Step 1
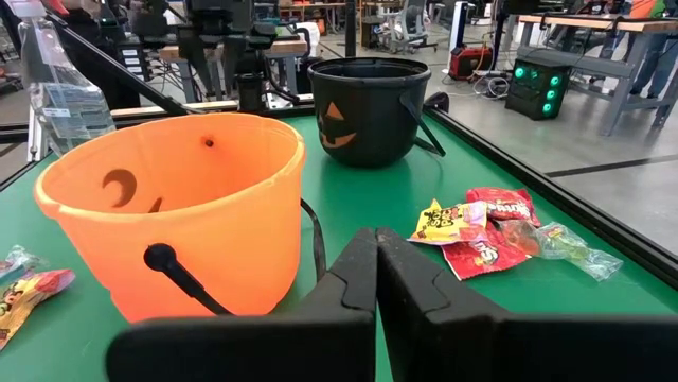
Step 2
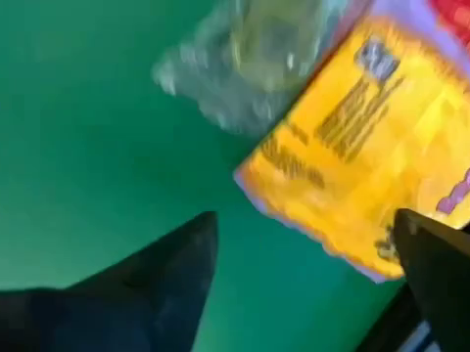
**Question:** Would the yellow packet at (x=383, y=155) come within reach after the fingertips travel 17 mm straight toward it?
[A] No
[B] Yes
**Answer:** [A]

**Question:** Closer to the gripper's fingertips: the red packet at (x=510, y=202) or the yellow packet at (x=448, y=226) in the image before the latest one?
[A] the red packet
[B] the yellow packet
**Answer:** [B]

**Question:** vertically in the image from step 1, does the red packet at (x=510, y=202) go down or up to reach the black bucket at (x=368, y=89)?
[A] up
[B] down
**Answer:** [A]

